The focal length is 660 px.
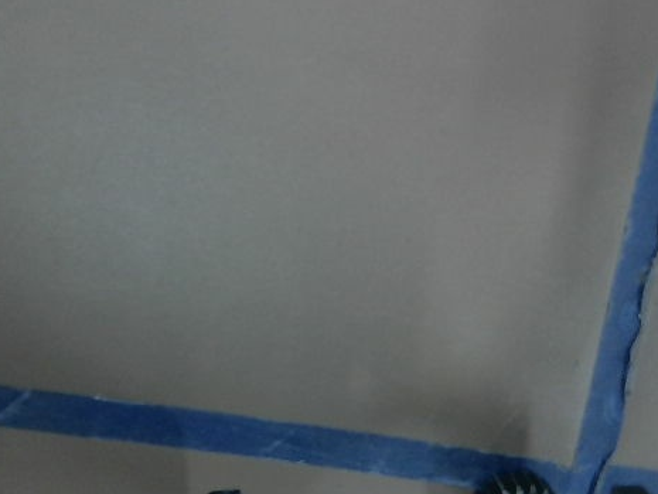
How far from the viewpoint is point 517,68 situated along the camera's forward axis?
0.486 ft

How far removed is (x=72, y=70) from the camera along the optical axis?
15.0 cm

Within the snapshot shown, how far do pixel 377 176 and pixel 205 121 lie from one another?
4.0 centimetres

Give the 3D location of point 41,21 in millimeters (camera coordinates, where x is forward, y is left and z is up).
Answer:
(149, 63, 49)

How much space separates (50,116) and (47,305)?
0.043 m

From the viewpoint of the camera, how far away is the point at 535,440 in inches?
6.22

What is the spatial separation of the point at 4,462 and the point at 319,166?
4.08 inches

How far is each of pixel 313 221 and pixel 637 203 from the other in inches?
3.01

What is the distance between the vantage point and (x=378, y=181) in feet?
0.498

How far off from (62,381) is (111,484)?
0.028m

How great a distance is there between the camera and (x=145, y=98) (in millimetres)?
151

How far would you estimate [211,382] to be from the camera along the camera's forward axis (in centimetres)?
15.8

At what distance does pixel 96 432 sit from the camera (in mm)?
160

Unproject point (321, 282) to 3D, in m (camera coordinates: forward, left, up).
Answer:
(0.155, 0.002, -0.008)

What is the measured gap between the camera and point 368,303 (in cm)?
15.5

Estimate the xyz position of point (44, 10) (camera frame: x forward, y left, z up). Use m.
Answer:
(0.149, 0.062, 0.051)

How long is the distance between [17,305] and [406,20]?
110 millimetres

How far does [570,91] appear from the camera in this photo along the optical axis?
0.487 feet
